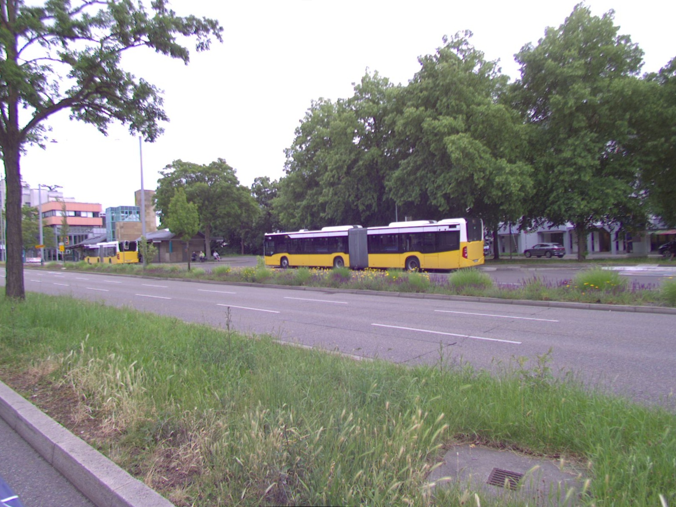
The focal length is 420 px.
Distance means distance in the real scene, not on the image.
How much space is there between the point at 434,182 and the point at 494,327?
2190 cm

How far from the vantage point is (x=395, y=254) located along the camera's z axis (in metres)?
26.7

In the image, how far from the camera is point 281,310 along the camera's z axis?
11.6m

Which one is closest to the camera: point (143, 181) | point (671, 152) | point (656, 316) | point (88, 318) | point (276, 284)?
point (88, 318)

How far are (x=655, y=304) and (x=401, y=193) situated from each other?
1800 cm

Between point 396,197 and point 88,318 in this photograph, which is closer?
point 88,318

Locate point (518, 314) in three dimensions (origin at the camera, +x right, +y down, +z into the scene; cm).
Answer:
(446, 148, 1084)

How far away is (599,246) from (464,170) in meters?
36.0

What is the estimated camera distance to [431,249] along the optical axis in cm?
2719

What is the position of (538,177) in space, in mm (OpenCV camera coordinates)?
(12560, -4692, 27532)

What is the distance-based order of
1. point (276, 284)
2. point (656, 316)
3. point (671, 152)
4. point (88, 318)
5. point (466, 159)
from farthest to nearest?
point (671, 152) → point (466, 159) → point (276, 284) → point (656, 316) → point (88, 318)

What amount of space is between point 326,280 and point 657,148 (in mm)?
21629

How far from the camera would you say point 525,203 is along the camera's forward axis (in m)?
28.0

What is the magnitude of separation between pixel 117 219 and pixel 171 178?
22.4 metres

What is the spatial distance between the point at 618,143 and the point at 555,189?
3956 millimetres

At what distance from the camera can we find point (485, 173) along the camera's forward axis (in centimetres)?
2485

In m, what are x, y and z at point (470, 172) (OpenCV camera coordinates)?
(7.57, -4.52, 24.82)

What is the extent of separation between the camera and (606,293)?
1222cm

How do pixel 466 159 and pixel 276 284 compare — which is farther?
pixel 466 159

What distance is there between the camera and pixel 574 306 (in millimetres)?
12212

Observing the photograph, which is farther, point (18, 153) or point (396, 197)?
point (396, 197)

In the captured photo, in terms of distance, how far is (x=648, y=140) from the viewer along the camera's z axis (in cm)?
2688

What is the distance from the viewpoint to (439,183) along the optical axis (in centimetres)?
2676
